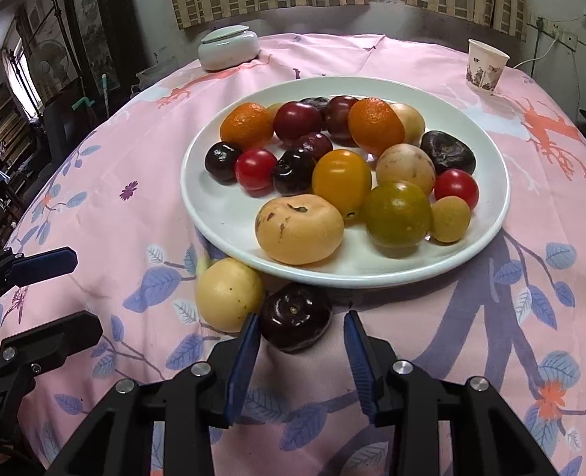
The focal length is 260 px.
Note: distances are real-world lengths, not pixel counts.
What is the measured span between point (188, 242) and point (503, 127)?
1.189 feet

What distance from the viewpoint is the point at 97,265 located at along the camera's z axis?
18.5cm

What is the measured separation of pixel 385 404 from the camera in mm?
62

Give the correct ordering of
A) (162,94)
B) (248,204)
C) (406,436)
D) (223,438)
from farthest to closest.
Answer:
1. (162,94)
2. (248,204)
3. (223,438)
4. (406,436)

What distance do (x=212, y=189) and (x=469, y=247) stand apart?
0.174m

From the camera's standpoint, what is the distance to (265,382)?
0.118 m

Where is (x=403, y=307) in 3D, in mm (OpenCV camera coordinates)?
(61, 38, 133)

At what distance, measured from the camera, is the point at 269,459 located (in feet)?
0.302

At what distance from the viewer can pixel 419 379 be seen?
0.065m

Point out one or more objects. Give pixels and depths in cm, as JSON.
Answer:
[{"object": "pale yellow fruit", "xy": [229, 293], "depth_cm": 11.7}, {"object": "paper cup", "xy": [485, 69], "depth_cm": 25.9}, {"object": "dark plum", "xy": [296, 321], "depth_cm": 11.2}, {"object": "pale lidded jar", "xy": [229, 49], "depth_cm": 43.1}, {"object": "white plate", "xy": [348, 278], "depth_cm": 11.1}]

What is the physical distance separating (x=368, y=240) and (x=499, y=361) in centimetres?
10.9

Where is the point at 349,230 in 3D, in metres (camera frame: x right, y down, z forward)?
(0.035, -0.005, 0.161)

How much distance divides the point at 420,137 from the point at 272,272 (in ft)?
0.555

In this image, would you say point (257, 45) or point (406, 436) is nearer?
point (406, 436)

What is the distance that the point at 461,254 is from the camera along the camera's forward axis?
0.356 feet

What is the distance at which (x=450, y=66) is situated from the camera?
363 mm

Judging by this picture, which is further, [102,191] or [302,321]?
[102,191]

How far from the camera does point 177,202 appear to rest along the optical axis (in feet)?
0.695
